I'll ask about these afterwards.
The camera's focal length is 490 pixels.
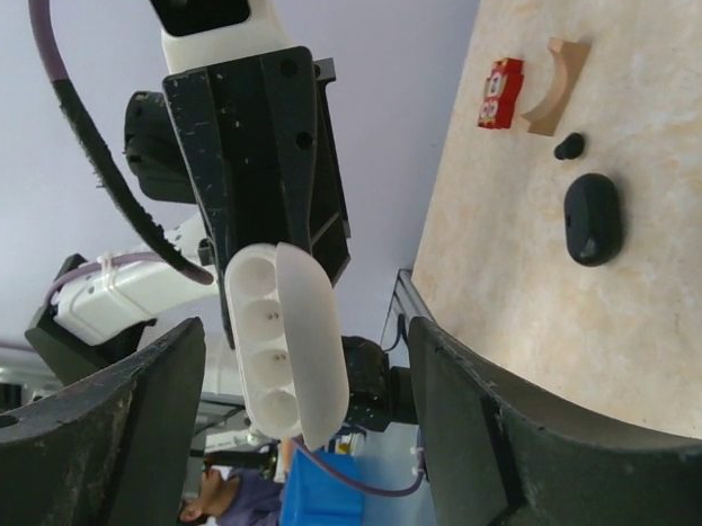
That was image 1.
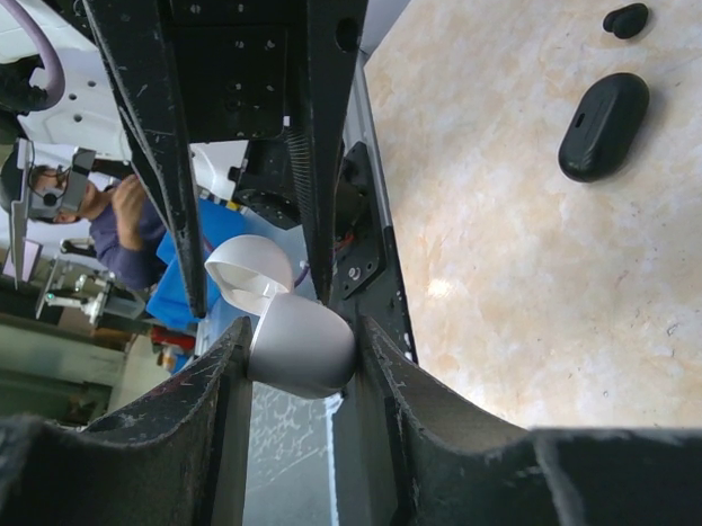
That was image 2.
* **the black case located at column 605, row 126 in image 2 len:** 66 mm
